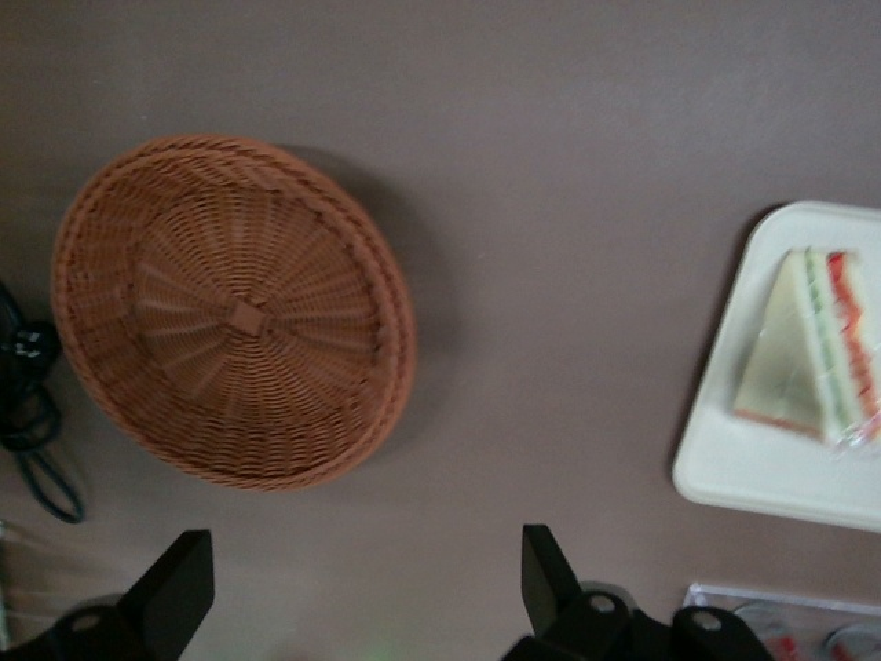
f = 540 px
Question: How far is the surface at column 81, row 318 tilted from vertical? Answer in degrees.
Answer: 33°.

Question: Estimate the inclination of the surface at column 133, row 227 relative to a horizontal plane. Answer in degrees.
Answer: 55°.

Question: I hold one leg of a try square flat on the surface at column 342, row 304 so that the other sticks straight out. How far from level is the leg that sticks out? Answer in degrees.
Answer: 87°.

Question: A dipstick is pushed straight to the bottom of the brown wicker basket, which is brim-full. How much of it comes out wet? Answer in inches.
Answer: 1.9 inches.

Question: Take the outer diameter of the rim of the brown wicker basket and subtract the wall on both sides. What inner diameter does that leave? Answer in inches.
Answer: 10.5 inches.

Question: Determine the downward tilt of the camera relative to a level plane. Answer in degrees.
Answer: 70°.

